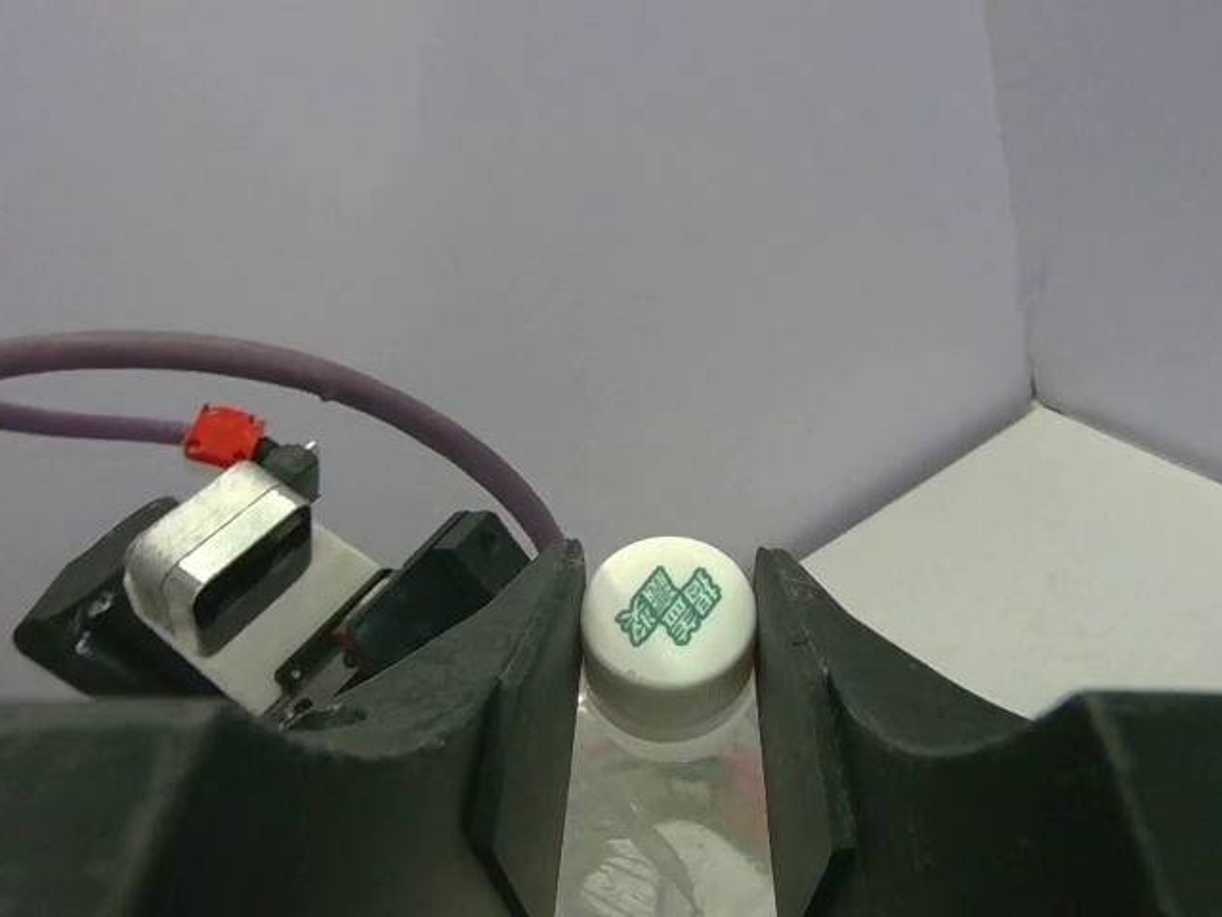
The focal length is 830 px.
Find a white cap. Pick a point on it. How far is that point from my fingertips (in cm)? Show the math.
Where the fingertips would meet: at (668, 559), depth ≈ 14.9 cm
White cap: at (665, 619), depth ≈ 13.3 cm
Ahead = object depth - fingertip depth = 13.3 - 14.9 = -1.6 cm
Right of the fingertips ≈ 0.0 cm
Down from the fingertips ≈ 0.8 cm
Distance = √(ahead² + right² + down²) = √((-1.6)² + 0.0² + 0.8²) = 1.8 cm
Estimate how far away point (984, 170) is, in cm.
78.8
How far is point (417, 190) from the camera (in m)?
0.573
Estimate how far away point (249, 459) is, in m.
0.245
